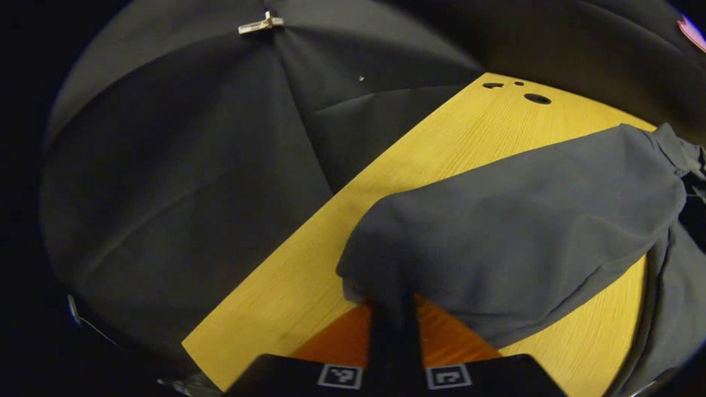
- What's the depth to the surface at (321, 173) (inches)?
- Around 23.4 in.
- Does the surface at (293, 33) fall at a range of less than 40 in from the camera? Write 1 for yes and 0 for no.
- 1
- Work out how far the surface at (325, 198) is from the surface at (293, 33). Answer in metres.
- I'd say 0.465 m.
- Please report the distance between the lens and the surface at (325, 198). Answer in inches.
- About 24.7 in.
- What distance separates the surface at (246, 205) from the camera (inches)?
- Depth: 20.9 in.
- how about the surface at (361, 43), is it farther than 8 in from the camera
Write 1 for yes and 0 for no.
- 1
